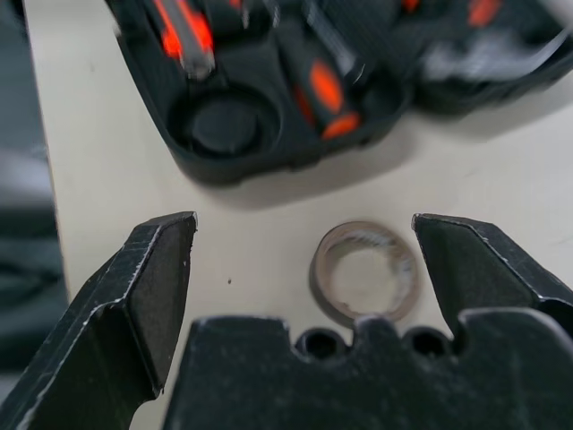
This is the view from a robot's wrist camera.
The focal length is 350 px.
> distance from camera to point (362, 289)? No need to be exact. Spell it out.
Seventeen centimetres.
> Depth ordering question: point (295, 123) in front of point (348, 73) relative to the camera? Write 1 for yes and 0 for no.
1
> For this image, determine the depth of the roll located at (362, 273). No need to be exact. Spell it out.
Seventeen centimetres.
> Which one's nearer, point (474, 283) or point (454, 202)?
Point (474, 283).
> please estimate depth for point (388, 141)
No need to be exact. Spell it out.
Twenty-two centimetres.
> what is distance between the roll located at (362, 273) and point (474, 283)
No need to be exact. Spell it out.
Ten centimetres.
